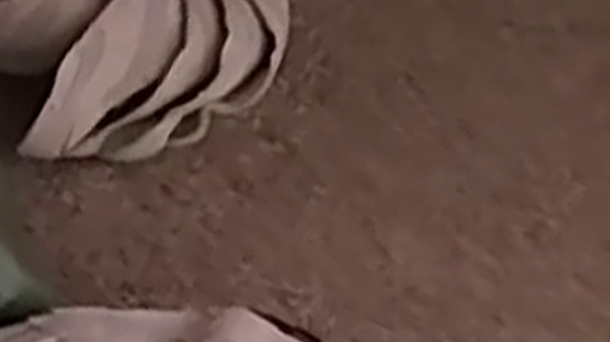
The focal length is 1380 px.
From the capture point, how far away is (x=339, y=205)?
1.181 metres

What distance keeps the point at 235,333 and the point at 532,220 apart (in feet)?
1.356

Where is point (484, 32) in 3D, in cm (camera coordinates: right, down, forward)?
(16.7, -13.0, 131.4)

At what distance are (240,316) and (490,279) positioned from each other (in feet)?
1.104

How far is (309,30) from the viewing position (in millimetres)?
1329

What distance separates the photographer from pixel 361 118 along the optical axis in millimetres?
1249

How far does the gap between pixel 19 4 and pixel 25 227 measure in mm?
197

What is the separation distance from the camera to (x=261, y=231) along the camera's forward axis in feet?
3.808

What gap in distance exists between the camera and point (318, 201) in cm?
118.5

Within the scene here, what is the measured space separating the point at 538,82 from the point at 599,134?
6.9 cm

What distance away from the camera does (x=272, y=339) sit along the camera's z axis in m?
0.840

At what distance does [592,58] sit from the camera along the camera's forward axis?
1199 mm

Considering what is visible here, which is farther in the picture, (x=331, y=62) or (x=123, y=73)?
(x=331, y=62)

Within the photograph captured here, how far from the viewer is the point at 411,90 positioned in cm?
126.9

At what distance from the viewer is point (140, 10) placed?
3.754 ft

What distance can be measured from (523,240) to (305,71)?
268 mm

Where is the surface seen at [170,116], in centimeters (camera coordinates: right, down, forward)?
(-11.3, -4.6, 115.8)

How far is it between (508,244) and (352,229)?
12.7 centimetres

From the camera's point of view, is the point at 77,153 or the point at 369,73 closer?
the point at 77,153

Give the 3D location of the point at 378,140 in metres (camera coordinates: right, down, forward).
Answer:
(0.064, -0.027, 1.231)

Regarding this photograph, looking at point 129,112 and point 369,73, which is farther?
point 369,73
